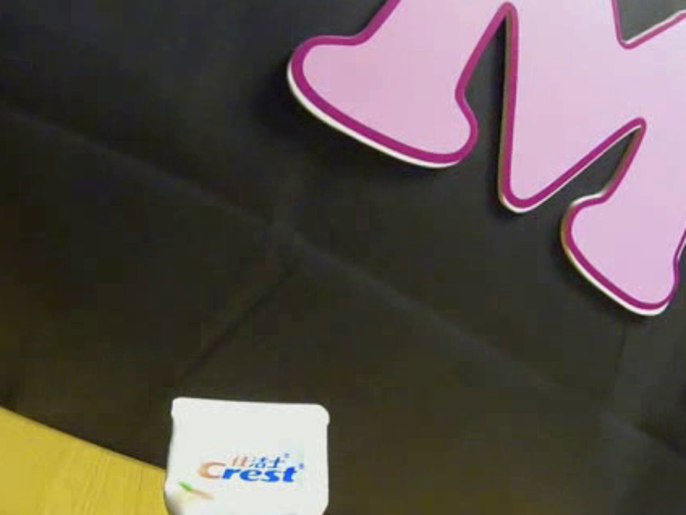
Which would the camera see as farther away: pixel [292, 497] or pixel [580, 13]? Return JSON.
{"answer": "pixel [580, 13]"}
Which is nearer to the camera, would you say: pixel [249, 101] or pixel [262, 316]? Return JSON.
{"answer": "pixel [249, 101]"}
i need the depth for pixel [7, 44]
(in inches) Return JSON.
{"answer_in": 9.0}
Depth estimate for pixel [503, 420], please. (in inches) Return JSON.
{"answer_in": 14.8}
